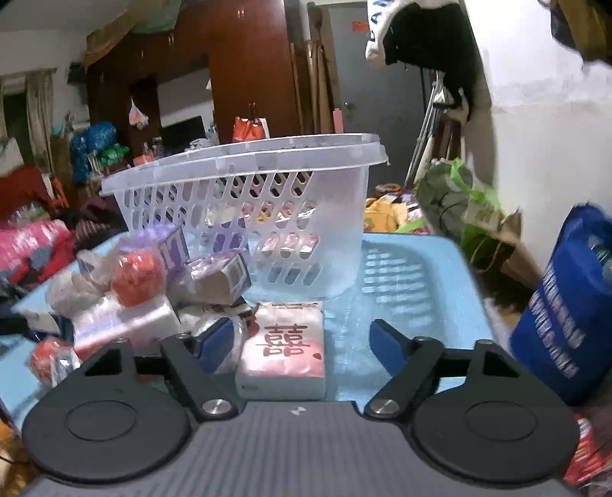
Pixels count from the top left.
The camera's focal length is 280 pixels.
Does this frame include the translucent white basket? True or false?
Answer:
True.
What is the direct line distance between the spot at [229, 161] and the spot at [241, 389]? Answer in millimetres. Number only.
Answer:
150
